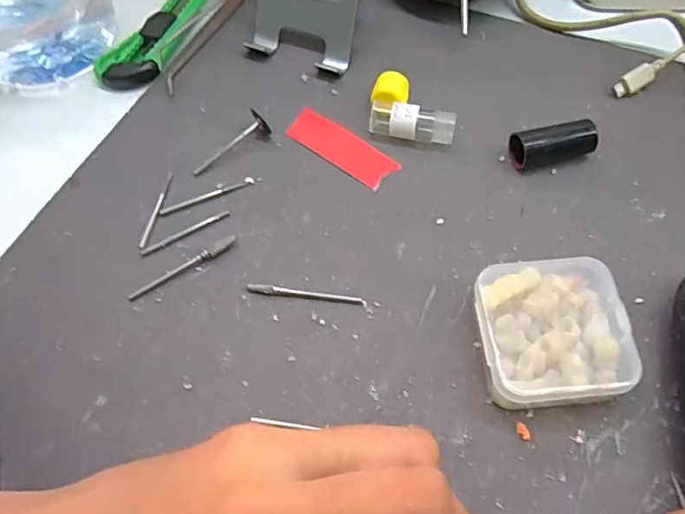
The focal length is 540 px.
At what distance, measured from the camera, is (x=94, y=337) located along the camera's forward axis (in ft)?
0.76

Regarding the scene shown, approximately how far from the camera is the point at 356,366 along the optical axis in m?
0.22

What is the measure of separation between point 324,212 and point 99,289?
104mm

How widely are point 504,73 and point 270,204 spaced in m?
0.15

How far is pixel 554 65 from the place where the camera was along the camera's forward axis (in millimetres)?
303

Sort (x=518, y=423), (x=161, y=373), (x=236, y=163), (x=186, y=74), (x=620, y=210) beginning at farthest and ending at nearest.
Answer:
(x=186, y=74)
(x=236, y=163)
(x=620, y=210)
(x=161, y=373)
(x=518, y=423)

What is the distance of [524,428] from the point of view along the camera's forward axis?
0.667 feet

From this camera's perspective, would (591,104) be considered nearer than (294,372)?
No

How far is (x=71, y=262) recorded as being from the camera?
250 millimetres

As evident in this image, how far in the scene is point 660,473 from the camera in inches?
7.56

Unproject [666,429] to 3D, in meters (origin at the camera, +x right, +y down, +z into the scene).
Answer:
(0.123, 0.066, 0.198)

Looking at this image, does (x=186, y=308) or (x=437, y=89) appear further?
(x=437, y=89)

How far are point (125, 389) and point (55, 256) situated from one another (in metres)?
0.07

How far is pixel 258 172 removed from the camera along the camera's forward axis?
27.3 cm

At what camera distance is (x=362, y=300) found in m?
0.23

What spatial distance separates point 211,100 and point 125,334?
5.34 inches

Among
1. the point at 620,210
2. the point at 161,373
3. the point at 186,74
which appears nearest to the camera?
the point at 161,373

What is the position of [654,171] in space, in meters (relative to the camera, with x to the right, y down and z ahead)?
(0.155, -0.043, 0.259)

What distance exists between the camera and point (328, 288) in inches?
9.41

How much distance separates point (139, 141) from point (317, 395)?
0.538 ft

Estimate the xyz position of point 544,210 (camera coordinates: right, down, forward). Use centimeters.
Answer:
(9.7, -2.2, 25.4)

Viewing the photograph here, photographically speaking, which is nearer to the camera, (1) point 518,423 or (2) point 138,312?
(1) point 518,423

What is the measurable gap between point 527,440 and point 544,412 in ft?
0.04
